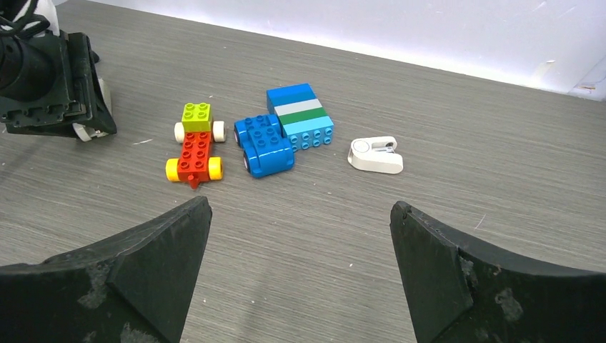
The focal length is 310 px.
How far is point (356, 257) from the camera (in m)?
0.322
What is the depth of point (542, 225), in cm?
35.8
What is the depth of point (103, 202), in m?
0.348
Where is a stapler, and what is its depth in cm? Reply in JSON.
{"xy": [373, 156], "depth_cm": 38.1}
